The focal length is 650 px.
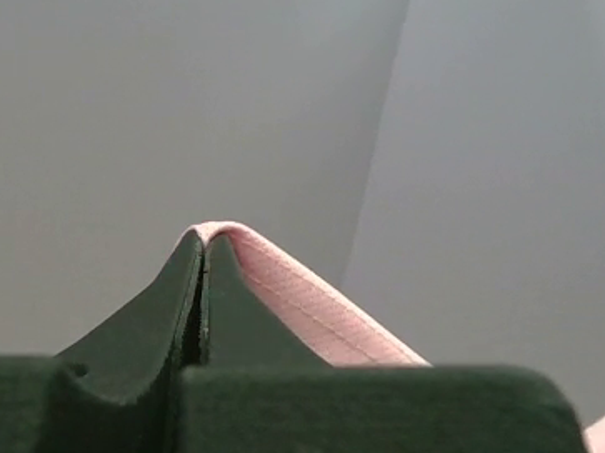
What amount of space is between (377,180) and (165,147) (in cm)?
41.7

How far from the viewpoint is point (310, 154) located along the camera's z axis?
956mm

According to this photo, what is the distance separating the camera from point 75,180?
70.7 centimetres

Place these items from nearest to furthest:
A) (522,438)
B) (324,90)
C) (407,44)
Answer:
(522,438), (324,90), (407,44)

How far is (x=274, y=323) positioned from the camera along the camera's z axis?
0.304 feet

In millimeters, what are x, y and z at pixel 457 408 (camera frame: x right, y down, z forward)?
(7, 9, 33)

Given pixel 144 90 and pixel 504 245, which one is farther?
pixel 504 245

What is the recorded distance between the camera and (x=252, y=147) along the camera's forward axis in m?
0.873

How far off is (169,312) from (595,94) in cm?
86.8

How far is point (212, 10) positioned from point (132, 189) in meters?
0.232

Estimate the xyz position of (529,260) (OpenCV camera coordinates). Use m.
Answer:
(0.302, 0.044, 0.919)

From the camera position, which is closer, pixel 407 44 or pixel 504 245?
pixel 504 245

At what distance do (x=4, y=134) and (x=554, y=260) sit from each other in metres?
0.697

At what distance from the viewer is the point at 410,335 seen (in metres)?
1.047

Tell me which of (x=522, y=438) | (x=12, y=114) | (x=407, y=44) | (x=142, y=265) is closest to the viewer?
(x=522, y=438)

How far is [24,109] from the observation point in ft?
2.079

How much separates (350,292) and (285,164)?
300mm

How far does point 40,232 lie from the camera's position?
27.62 inches

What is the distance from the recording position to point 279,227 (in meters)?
0.967

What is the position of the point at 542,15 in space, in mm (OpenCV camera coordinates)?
(321, -284, 888)

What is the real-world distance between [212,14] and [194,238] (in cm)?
66.7

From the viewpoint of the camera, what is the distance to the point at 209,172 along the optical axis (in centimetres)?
83.5
